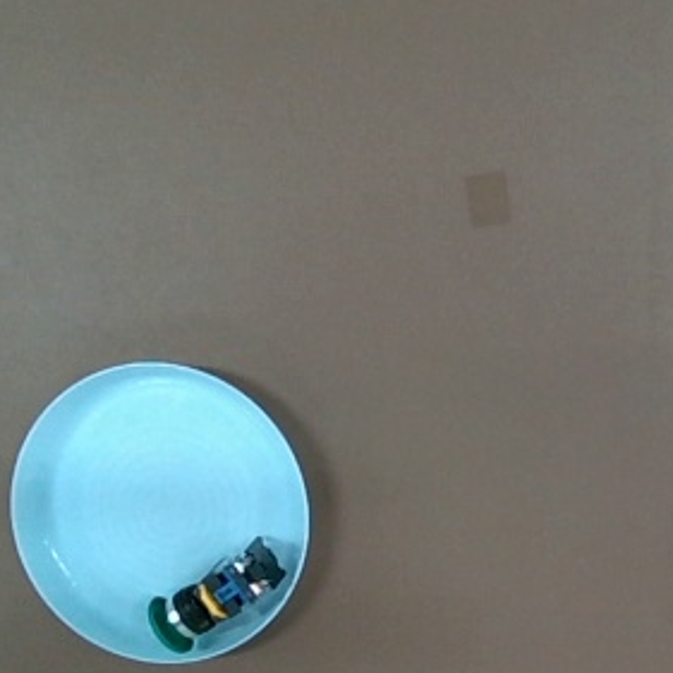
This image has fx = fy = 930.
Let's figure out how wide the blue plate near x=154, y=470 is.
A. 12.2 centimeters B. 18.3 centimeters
B
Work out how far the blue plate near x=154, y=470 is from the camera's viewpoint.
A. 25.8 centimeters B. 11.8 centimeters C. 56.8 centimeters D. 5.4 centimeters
C
